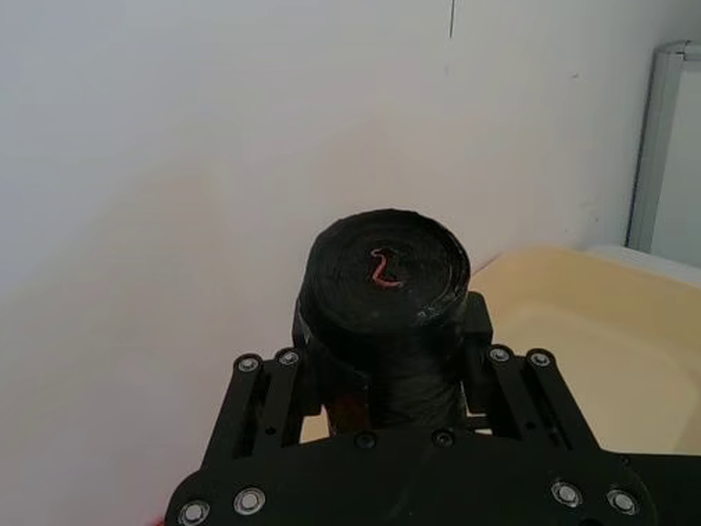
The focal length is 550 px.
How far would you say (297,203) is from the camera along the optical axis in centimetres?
36.4

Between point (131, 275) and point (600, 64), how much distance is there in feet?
1.93

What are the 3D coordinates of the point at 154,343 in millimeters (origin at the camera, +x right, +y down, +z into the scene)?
(-112, 46, 318)

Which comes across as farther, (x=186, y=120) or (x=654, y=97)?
(x=654, y=97)

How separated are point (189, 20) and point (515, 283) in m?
0.43

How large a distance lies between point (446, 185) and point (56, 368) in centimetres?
33.0

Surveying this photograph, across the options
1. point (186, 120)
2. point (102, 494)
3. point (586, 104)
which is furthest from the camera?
point (586, 104)

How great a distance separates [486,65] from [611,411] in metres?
0.33

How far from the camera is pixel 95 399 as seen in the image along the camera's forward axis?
0.989 feet

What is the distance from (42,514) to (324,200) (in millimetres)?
246

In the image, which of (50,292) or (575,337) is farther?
(575,337)

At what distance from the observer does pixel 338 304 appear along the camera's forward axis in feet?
0.48

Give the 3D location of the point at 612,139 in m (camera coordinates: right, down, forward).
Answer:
(0.359, -0.169, 0.729)

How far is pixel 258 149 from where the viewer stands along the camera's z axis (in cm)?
33.0

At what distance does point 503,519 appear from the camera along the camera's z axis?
0.09m

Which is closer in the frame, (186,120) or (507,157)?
(186,120)

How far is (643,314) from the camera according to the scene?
0.53 meters

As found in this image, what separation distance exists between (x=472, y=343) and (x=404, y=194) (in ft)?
0.96

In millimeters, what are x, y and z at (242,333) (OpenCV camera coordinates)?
(-71, 46, 362)

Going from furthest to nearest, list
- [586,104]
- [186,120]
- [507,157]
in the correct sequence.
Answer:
[586,104] > [507,157] > [186,120]

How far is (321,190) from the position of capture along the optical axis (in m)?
0.38

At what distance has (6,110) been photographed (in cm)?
23.3

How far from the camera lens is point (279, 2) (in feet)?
1.01
